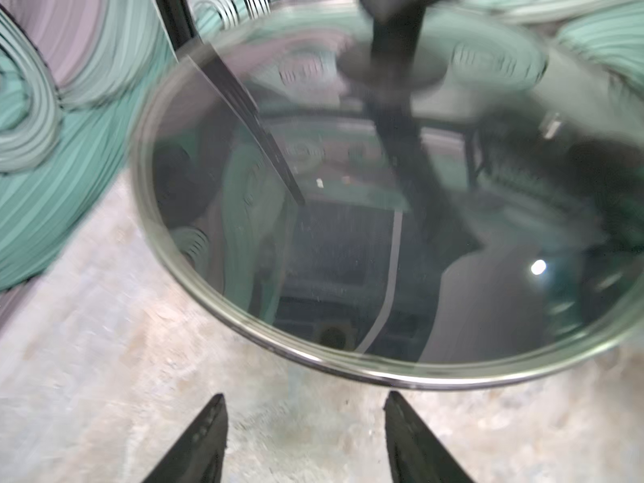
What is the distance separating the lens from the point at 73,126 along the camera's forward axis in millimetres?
266

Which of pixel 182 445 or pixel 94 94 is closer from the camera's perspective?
pixel 182 445

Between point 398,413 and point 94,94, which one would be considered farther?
point 94,94

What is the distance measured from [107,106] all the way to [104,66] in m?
0.039

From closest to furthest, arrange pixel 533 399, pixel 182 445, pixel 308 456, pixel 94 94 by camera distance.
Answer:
pixel 182 445 → pixel 308 456 → pixel 533 399 → pixel 94 94

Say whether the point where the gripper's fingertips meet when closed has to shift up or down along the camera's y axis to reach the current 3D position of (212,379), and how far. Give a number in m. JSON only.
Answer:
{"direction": "down", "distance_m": 0.034}

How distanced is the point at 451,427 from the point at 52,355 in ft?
0.891

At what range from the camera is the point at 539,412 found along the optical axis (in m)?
0.171

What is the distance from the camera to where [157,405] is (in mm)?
166

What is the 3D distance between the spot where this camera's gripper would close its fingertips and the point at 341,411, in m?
0.087

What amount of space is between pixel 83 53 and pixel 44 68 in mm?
48

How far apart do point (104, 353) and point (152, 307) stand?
0.040m

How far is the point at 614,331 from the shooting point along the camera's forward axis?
10.8cm

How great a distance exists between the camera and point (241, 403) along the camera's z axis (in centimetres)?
16.7

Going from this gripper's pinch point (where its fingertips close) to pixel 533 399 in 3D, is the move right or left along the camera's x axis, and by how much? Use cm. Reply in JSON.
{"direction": "right", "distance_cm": 13.7}

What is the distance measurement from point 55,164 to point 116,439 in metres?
0.251

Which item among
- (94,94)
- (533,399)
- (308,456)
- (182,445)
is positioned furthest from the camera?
(94,94)

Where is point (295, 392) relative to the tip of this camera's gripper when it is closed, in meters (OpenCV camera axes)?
(-0.012, 0.039, 0.077)

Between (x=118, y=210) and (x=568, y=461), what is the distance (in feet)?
1.231

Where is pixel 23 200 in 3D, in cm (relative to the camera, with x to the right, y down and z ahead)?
(-27.3, -3.6, 23.1)

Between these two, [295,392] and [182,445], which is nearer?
[182,445]

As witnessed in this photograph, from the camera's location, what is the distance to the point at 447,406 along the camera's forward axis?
0.557 ft

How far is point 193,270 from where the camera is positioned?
0.394 feet

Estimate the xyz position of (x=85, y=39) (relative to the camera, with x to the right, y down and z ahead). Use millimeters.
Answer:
(-246, -197, 270)

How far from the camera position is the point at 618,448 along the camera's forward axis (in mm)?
163

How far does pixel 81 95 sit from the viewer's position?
0.271 m

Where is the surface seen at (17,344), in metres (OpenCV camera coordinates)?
(-0.223, 0.070, 0.183)
